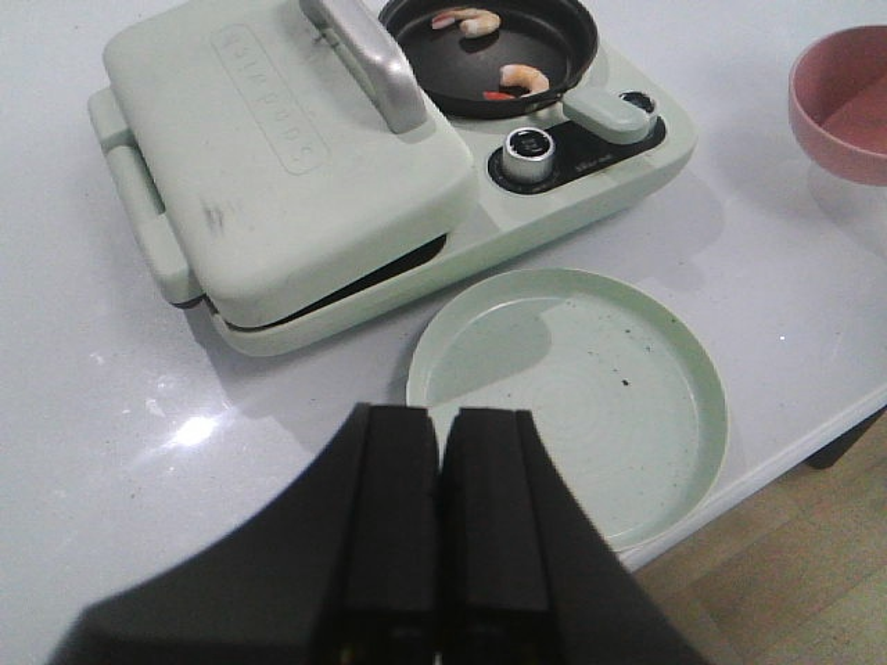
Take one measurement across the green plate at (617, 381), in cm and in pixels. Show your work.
Actual size ~ 18.3 cm
Opposite edges: (445, 306), (715, 475)
Size in pixels = sqrt((715 - 445)**2 + (475 - 306)**2) = 319 px
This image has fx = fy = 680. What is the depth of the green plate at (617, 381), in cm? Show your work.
Distance = focal length * actual size / size in pixels = 680 * 18.3 / 319 = 39.0 cm
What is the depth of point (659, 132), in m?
0.471
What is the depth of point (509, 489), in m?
0.091
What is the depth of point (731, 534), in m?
1.126
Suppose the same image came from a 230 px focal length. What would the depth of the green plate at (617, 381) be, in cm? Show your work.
Distance = focal length * actual size / size in pixels = 230 * 18.3 / 319 = 13.2 cm
